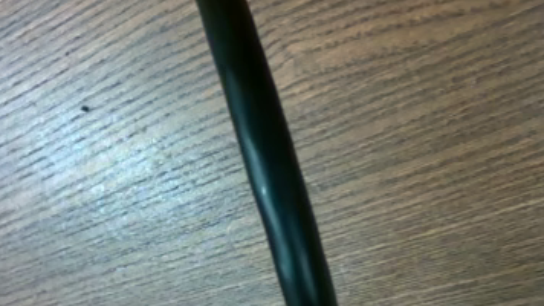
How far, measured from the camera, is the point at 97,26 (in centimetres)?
15.1

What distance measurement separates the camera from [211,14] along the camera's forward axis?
69 mm

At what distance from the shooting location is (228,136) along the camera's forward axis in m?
0.14

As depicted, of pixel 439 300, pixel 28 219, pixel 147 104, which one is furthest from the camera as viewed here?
pixel 28 219

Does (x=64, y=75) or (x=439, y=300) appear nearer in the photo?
(x=439, y=300)

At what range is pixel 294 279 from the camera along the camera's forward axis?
6.2 centimetres

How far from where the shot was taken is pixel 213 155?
14.4 cm

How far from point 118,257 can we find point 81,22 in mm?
70

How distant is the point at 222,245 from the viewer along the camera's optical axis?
0.15 metres

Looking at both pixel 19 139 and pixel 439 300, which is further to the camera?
pixel 19 139

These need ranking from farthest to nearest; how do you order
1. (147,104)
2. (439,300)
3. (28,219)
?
(28,219), (147,104), (439,300)

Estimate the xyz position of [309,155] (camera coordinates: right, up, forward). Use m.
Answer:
(0.011, -0.001, 0.134)

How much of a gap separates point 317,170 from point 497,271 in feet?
0.18

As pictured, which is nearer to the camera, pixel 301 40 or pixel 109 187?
pixel 301 40

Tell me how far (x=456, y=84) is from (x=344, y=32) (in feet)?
0.10

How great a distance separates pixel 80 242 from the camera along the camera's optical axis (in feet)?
0.54

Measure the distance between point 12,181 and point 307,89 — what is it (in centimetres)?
10.1

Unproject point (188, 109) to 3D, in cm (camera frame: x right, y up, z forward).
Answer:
(-2.2, 1.2, 14.4)

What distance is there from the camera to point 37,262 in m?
0.17

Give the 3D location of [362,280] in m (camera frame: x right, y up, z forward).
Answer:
(0.025, -0.035, 0.133)

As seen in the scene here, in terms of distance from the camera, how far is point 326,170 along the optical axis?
0.436 ft

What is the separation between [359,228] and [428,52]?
0.05 meters
